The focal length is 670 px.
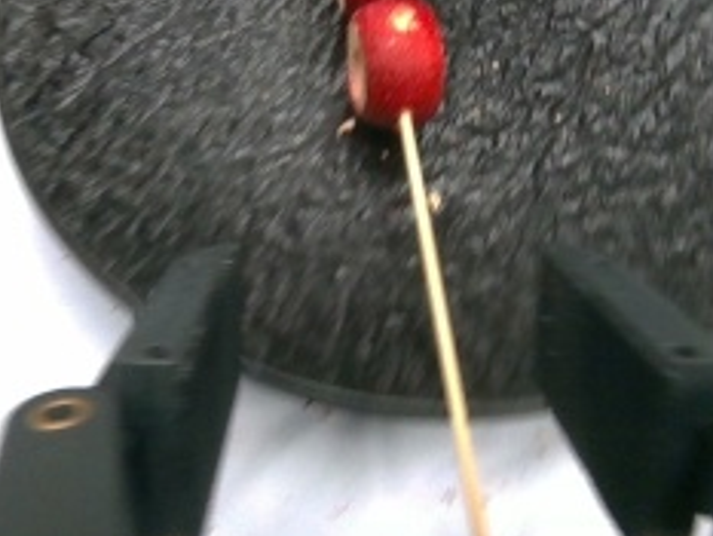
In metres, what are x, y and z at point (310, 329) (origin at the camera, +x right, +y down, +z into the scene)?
(-0.009, 0.012, 0.133)

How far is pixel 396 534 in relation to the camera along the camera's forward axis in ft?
0.45

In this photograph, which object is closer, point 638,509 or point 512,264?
point 638,509

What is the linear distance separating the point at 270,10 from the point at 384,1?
4.0 centimetres

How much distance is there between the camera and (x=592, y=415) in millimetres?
86

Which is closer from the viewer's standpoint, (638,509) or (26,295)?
(638,509)

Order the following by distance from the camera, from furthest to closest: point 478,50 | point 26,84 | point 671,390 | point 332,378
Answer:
point 478,50, point 26,84, point 332,378, point 671,390

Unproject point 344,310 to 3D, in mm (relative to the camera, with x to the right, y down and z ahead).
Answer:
(-3, 9, 138)

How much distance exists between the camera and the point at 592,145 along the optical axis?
16.9 centimetres

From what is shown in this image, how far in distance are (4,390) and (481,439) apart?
10.5cm

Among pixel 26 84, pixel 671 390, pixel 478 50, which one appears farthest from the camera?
pixel 478 50

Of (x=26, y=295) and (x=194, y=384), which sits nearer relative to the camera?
(x=194, y=384)

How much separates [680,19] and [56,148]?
165 millimetres

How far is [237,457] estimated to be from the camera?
14.1cm

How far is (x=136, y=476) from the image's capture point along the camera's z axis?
0.236 ft

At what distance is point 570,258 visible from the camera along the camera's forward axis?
0.307 feet

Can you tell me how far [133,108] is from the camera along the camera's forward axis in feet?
0.51

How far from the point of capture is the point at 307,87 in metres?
0.17

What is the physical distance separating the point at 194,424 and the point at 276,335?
55 millimetres

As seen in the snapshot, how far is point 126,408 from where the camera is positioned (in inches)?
2.77

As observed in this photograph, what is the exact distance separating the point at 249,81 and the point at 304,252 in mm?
52

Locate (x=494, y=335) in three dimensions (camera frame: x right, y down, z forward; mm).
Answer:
(28, 14, 138)

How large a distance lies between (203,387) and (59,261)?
93 millimetres
